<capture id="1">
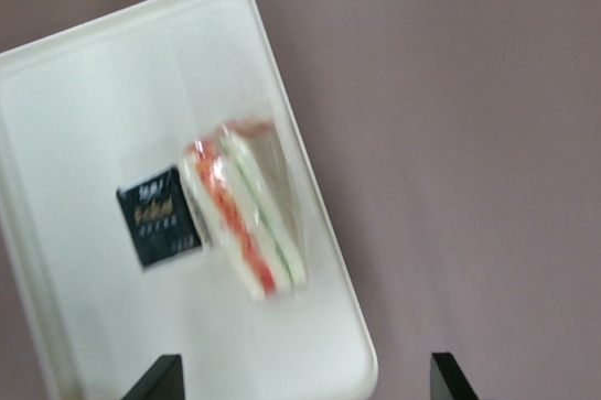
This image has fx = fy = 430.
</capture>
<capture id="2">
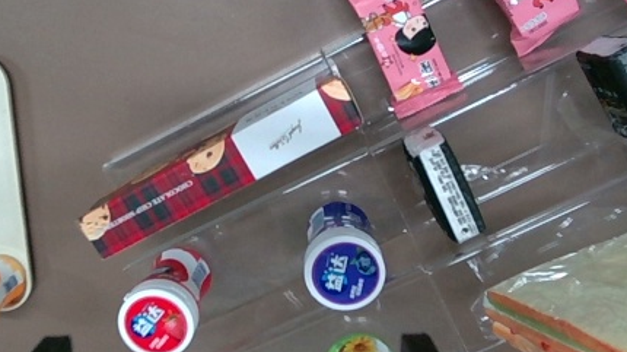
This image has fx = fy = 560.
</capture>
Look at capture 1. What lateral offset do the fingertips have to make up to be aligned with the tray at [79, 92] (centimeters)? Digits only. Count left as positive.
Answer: 22.1
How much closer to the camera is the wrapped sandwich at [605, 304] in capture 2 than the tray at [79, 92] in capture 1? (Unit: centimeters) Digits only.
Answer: 5.5
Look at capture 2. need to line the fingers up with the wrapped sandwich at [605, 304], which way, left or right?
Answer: right
